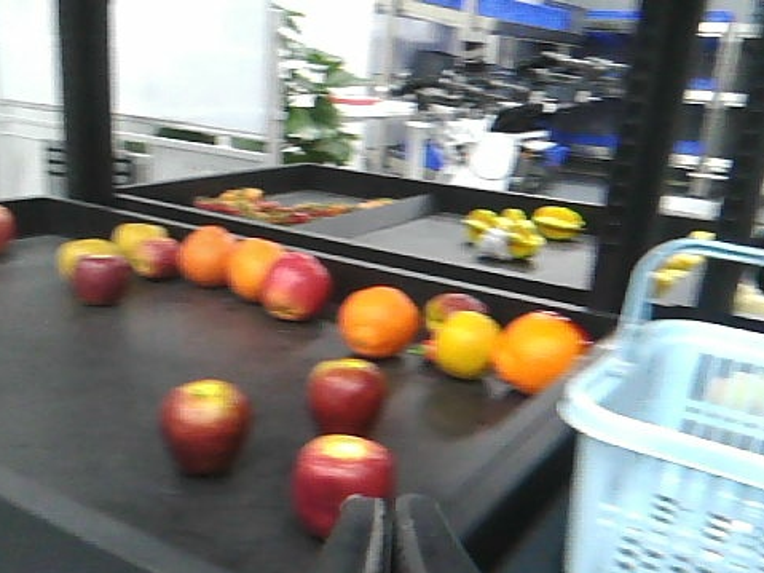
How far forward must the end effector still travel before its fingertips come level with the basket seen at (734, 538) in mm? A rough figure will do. Something like 313 millimeters.
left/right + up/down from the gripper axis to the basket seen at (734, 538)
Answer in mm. Shift 217 millimeters to the right and 207 millimeters down.
